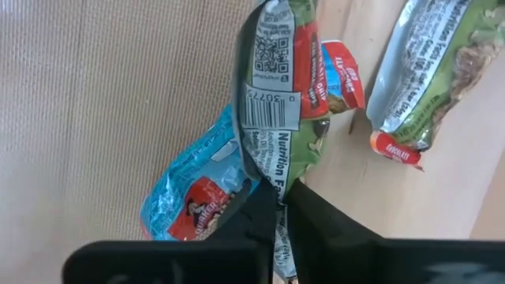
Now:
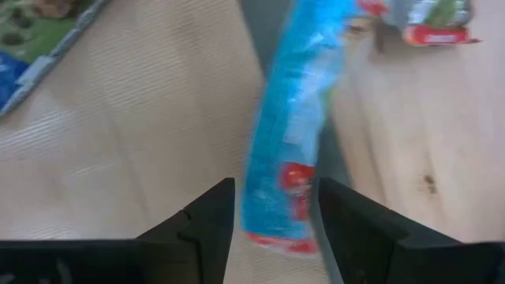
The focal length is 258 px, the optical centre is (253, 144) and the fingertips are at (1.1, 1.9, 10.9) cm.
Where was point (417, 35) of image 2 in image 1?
[381, 142]
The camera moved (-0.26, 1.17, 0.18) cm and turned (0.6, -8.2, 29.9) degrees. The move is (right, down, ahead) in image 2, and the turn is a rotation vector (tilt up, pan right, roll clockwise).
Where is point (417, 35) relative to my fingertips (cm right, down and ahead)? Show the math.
In image 1: (381, 142)
Lens distortion: small
With the camera's turn undone = (381, 142) rotated by (-0.6, 8.2, -29.9) degrees = (409, 66)
Parallax in y = 66 - 35 = 31 px
Pixels from centre = 66 - 144 = -78 px
Depth = (focal length · move down - pixels from centre · move ahead) / parallax = (258 · 1.17 - (-78) · 0.18) / 31 = (301.86 - (-14.04)) / 31 = 315.9 / 31 = 10.2 cm
Right of the camera = (x - centre x) · depth / focal length = (417 - 253) · 10.2 / 258 = 6.5 cm
Down from the camera = (y - centre y) · depth / focal length = (35 - 144) · 10.2 / 258 = -4.3 cm
From the fingertips = (right, down, depth) - fingertips = (6.5, -4.3, 10.2) - (1.1, 1.9, 10.9) = (5.4, -6.2, -0.7) cm
Between the fingers? no
